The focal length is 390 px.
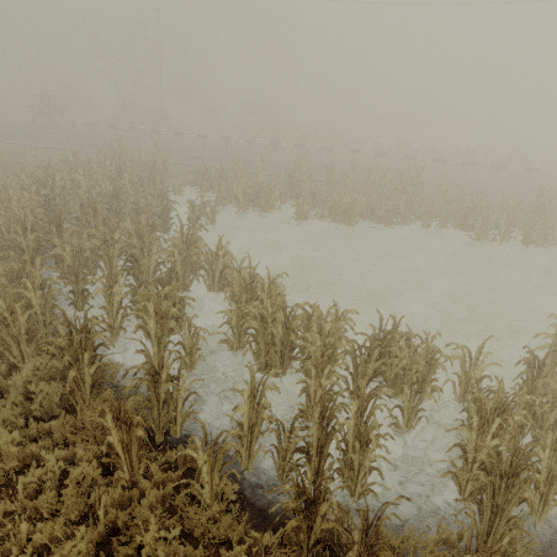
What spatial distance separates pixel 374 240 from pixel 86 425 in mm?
13348

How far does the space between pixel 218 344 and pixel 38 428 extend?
3.83 m

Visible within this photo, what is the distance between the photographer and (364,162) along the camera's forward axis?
3001cm

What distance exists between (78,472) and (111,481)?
1.46 ft

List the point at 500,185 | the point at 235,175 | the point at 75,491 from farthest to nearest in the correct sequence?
the point at 500,185
the point at 235,175
the point at 75,491

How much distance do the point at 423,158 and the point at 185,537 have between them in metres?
28.1

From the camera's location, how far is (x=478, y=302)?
11954mm

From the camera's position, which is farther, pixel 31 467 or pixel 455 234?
pixel 455 234

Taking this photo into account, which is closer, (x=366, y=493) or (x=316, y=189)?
(x=366, y=493)

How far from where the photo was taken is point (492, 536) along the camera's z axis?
449cm

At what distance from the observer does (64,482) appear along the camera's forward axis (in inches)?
202

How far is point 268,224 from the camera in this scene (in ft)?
59.1

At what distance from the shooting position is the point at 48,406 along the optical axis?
258 inches

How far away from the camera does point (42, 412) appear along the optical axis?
255 inches

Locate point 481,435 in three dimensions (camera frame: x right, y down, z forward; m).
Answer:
(2.73, 2.11, 4.99)

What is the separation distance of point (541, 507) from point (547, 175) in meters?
29.1

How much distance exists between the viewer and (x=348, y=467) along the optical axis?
5069 mm

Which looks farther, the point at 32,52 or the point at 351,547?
the point at 32,52

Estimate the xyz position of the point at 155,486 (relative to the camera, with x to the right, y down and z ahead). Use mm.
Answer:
(-1646, 2831, 5346)

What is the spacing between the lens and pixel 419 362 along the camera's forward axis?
283 inches

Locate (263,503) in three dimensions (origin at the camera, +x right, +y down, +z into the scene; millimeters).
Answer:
(-195, 3102, 5296)

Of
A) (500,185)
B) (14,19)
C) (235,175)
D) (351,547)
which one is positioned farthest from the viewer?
(14,19)
